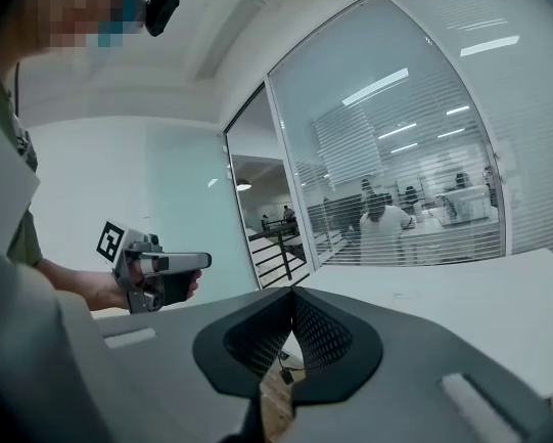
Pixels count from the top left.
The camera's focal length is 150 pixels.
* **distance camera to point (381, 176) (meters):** 0.618
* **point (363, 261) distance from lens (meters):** 0.769
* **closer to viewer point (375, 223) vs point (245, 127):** point (375, 223)
